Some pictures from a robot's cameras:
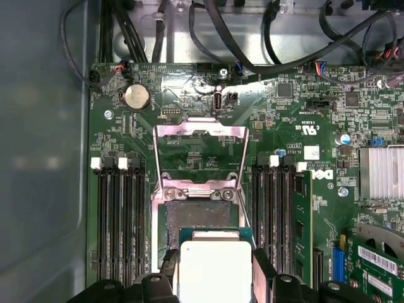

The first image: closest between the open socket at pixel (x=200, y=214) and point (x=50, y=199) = point (x=50, y=199)
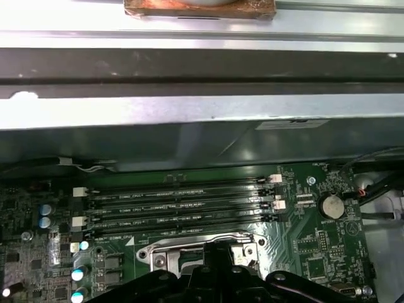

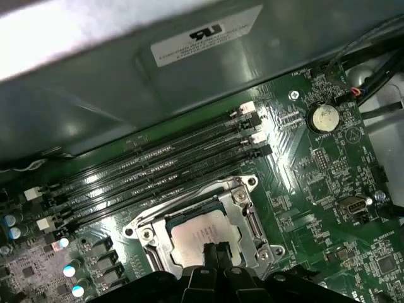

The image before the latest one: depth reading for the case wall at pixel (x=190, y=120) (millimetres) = 59
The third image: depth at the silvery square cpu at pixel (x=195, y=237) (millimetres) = 173
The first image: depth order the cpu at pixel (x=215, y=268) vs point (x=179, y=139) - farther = point (x=179, y=139)
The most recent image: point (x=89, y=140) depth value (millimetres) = 161
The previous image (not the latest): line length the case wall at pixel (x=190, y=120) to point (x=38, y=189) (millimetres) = 182
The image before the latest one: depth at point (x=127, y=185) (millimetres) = 198
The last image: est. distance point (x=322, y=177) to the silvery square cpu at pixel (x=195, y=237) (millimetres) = 103
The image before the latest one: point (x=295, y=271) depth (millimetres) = 204
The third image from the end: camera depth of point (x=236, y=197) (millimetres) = 202
